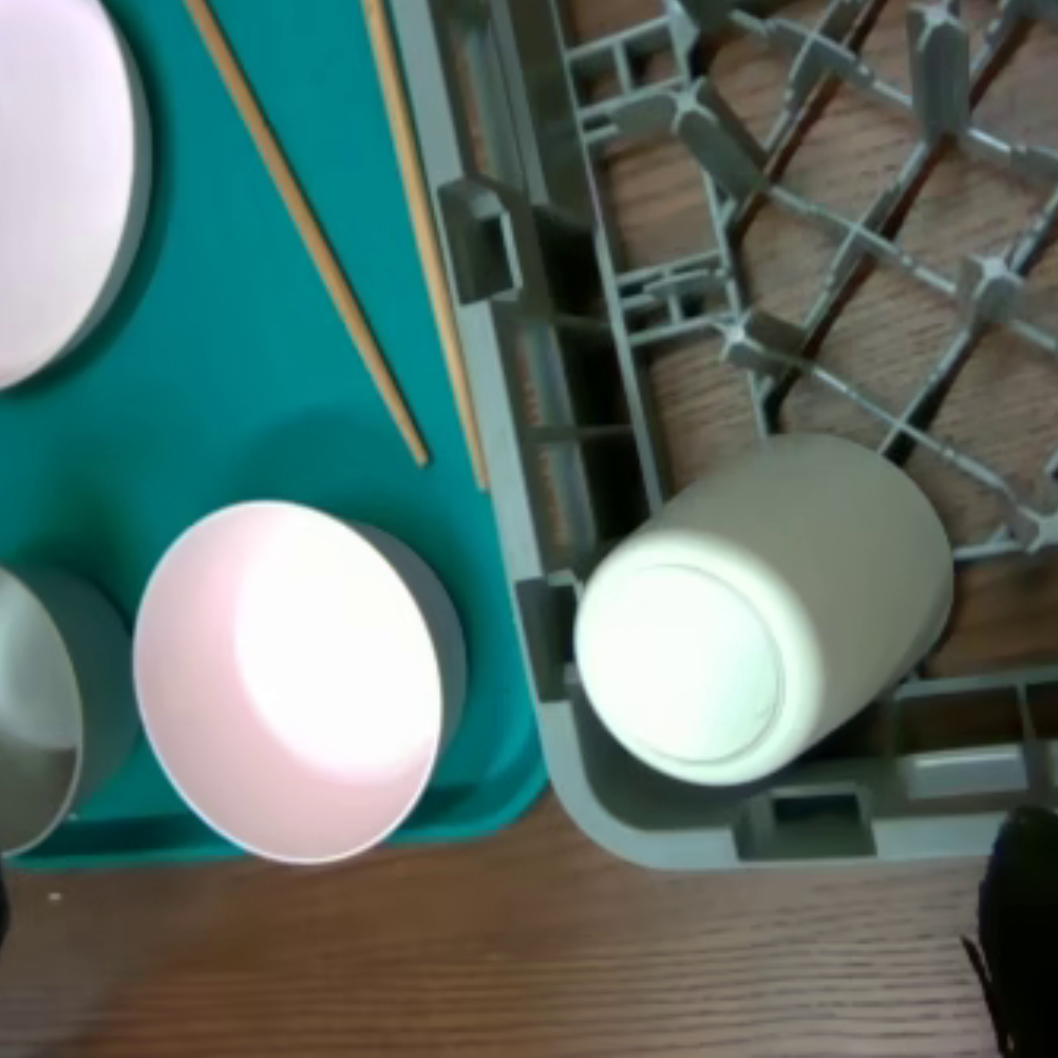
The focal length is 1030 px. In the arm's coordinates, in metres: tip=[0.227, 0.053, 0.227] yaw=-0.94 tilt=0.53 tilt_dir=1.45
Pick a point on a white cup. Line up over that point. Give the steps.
White cup: at (768, 600)
Going straight down, the gripper lands at: (727, 616)
Error right in the image ≈ 0.008 m
Error up in the image ≈ 0.004 m
Image right, in the arm's axes = (cos(yaw), sin(yaw)) = (cos(-0.94), sin(-0.94)) = (0.590, -0.808)
Image up, in the arm's axes = (-sin(yaw), cos(yaw)) = (0.808, 0.590)
Move = error right × image right + error up × image up = 0.008 × (0.590, -0.808) + 0.004 × (0.808, 0.590) = (0.008, -0.004) m
Goal = tip + move = (0.227, 0.053) + (0.008, -0.004) = (0.235, 0.049) m
Length of the move = √(0.008² + (-0.004)²) = 0.009 m
Lined up already (within 0.02 m)? 0.009 < 0.02, so yes
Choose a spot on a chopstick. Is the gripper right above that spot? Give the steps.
Chopstick: at (394, 407)
Going straight down, the gripper lands at: (727, 616)
Error right in the image ≈ -0.137 m
Error up in the image ≈ 0.040 m
Image right, in the arm's axes = (cos(yaw), sin(yaw)) = (cos(-0.94), sin(-0.94)) = (0.590, -0.808)
Image up, in the arm's axes = (-sin(yaw), cos(yaw)) = (0.808, 0.590)
Move = error right × image right + error up × image up = -0.137 × (0.590, -0.808) + 0.040 × (0.808, 0.590) = (-0.049, 0.134) m
Goal = tip + move = (0.227, 0.053) + (-0.049, 0.134) = (0.178, 0.187) m
Length of the move = √((-0.049)² + 0.134²) = 0.143 m
Lined up (within 0.02 m)? 0.143 ≥ 0.02, so no
